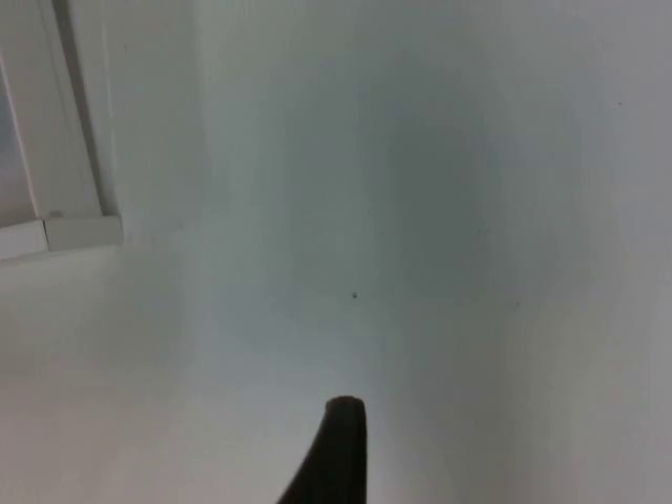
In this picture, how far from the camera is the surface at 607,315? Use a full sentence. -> By my estimate, the surface at 607,315 is 29.4 centimeters from the camera.
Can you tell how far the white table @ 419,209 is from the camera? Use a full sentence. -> By my estimate, the white table @ 419,209 is 30.0 centimeters from the camera.
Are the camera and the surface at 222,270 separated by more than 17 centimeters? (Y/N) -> Y.
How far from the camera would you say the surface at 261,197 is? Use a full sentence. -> From the viewpoint of this photo, the surface at 261,197 is 30.5 centimeters away.
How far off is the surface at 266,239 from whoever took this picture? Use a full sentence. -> Seen from the camera, the surface at 266,239 lies at a depth of 30.4 centimeters.
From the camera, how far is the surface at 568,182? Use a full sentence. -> The range from the camera to the surface at 568,182 is 29.7 centimeters.
